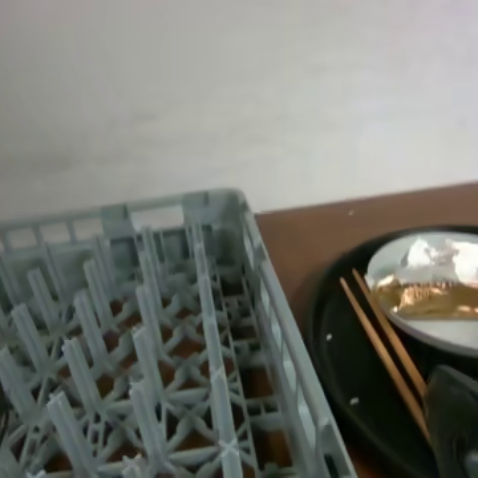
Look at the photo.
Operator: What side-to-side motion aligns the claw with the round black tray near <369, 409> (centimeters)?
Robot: Right by 12.1 centimeters.
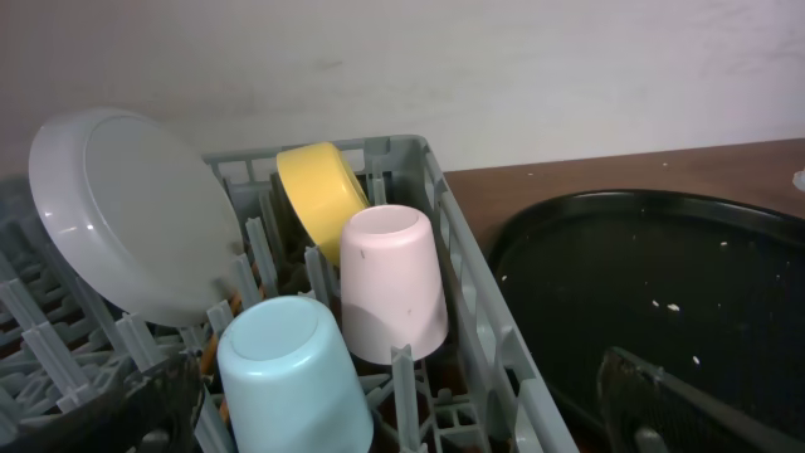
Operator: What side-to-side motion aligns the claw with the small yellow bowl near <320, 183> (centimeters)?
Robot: Left by 6.5 centimeters.
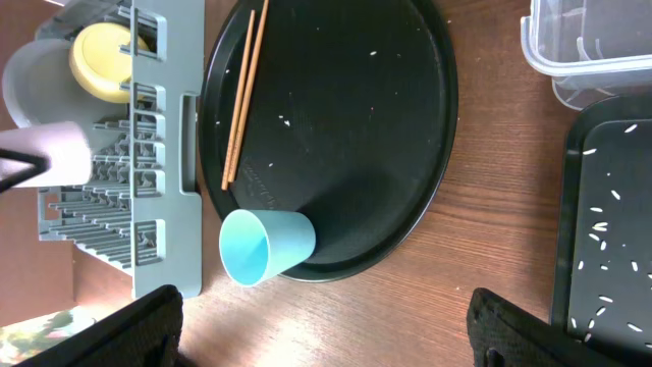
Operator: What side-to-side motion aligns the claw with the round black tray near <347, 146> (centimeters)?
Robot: Right by 2.4 centimeters.
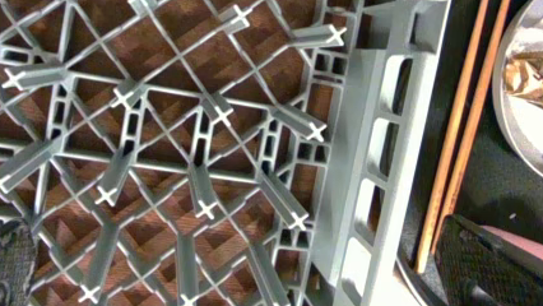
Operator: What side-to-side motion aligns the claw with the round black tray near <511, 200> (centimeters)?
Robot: Right by 23.8 centimeters.
